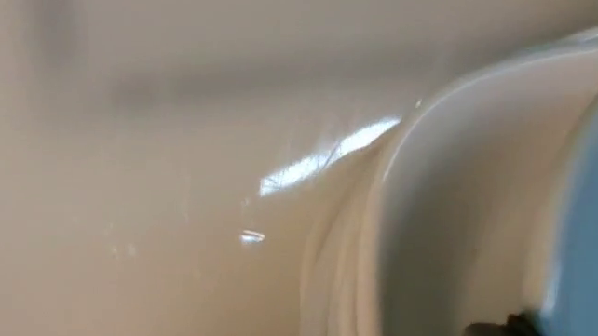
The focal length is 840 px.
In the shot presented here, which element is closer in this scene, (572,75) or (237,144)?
(572,75)

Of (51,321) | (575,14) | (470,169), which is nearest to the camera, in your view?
(470,169)

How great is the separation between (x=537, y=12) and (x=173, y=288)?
16.1cm

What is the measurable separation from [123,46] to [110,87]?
15mm

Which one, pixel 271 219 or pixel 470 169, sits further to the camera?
pixel 271 219

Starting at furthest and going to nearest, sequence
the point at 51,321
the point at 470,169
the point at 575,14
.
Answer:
the point at 575,14 → the point at 51,321 → the point at 470,169

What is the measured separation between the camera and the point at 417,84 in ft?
0.949

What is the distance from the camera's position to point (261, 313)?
263 millimetres

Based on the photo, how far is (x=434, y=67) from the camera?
0.292 m

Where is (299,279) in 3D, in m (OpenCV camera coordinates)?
(0.000, 0.036, 0.267)

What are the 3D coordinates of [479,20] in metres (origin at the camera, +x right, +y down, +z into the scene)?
(0.064, -0.052, 0.299)

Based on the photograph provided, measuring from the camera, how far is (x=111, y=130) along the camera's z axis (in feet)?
0.882

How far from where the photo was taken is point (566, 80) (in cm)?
18.5

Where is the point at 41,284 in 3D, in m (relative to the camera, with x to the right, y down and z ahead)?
(-0.078, 0.035, 0.255)

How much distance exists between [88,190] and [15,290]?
37 millimetres

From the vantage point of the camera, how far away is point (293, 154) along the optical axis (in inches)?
10.87

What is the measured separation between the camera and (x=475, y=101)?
182 mm

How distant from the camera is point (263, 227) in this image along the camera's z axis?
26.9 cm

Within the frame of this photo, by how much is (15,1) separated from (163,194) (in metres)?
0.080

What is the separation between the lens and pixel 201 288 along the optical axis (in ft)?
0.858

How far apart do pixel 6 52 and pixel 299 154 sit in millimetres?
100

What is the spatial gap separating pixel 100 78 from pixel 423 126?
133mm

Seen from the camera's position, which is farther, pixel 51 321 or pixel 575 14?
pixel 575 14
